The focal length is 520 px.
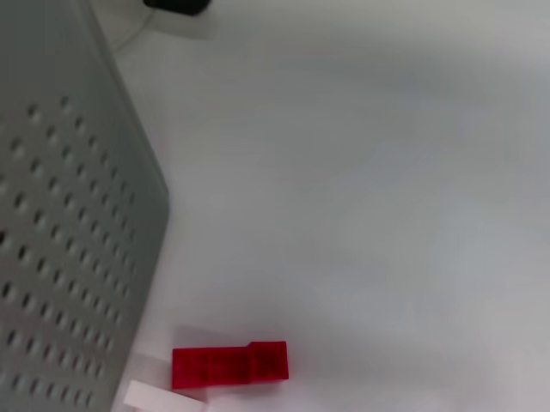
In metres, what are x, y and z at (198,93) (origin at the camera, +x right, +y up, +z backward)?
(-0.039, 0.063, -0.285)

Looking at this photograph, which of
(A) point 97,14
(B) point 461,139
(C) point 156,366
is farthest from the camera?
(A) point 97,14

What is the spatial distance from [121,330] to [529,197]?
0.191 m

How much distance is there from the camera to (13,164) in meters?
0.126

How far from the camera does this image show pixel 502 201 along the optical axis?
24.7 cm

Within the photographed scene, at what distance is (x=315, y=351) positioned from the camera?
225 mm

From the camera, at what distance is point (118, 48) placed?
30.0 cm

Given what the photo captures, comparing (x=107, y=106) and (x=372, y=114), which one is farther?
(x=372, y=114)

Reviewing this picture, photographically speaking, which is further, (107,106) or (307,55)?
(307,55)

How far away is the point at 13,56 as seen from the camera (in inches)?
4.68

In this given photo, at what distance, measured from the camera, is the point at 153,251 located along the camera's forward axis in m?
0.228

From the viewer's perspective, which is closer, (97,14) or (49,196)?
(49,196)

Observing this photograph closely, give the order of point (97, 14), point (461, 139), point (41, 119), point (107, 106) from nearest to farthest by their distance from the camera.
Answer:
point (41, 119) → point (107, 106) → point (461, 139) → point (97, 14)

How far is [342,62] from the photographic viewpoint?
0.944 feet

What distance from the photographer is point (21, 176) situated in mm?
130

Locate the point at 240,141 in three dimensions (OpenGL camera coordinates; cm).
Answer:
(-1.5, 3.5, -27.1)

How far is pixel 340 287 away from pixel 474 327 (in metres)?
0.058

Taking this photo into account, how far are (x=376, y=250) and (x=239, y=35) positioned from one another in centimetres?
14.9

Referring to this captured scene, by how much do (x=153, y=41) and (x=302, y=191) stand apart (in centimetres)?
13.0

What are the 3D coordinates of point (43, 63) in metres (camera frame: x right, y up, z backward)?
(-0.056, 0.036, -0.130)

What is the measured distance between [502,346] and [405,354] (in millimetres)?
40

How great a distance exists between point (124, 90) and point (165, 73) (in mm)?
116

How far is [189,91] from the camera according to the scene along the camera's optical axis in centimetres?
28.7
